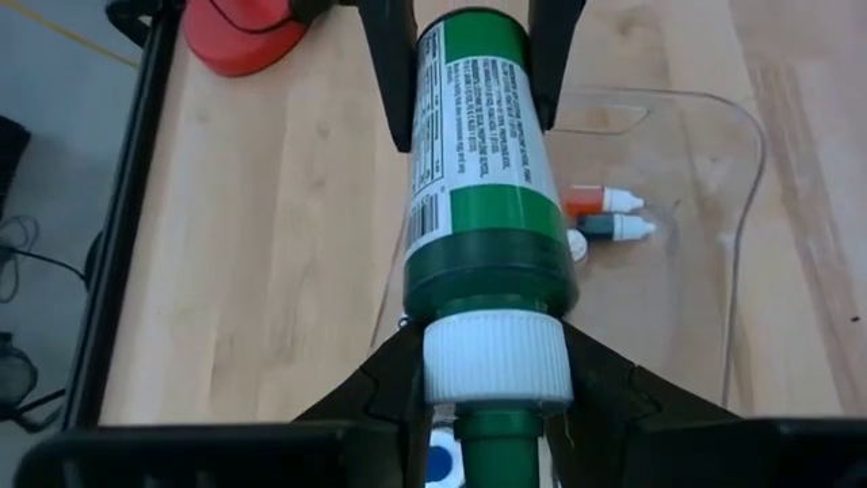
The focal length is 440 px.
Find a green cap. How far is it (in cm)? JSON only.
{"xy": [497, 434], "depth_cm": 7.2}
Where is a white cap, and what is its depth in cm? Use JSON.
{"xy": [633, 228], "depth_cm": 27.8}
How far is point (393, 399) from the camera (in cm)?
6.4
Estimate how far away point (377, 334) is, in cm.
32.2
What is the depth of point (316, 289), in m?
0.347
